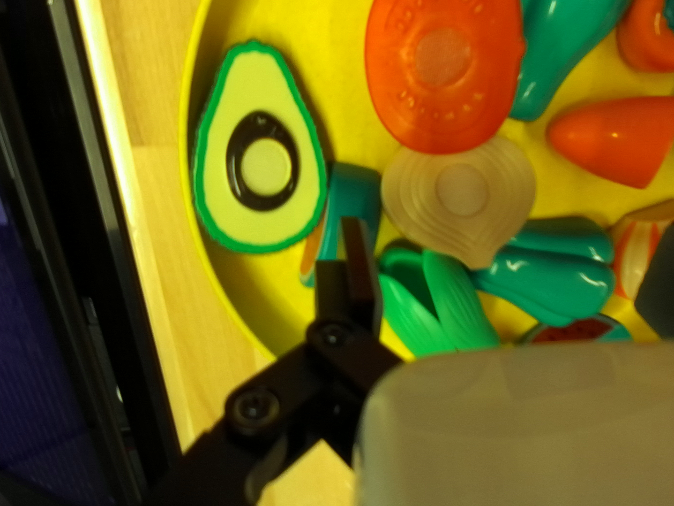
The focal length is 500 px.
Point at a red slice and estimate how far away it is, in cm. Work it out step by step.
Location: (446, 45)
Opposite edges: (366, 76), (517, 76)
Size in pixels = 517 - 366 = 151 px
Real size ≈ 4.5 cm
Depth = focal length × real size / size in pixels = 500 × 4.5 / 151 = 14.9 cm
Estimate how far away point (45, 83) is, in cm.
17.1
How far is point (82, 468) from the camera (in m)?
0.237
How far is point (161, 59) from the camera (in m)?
0.171
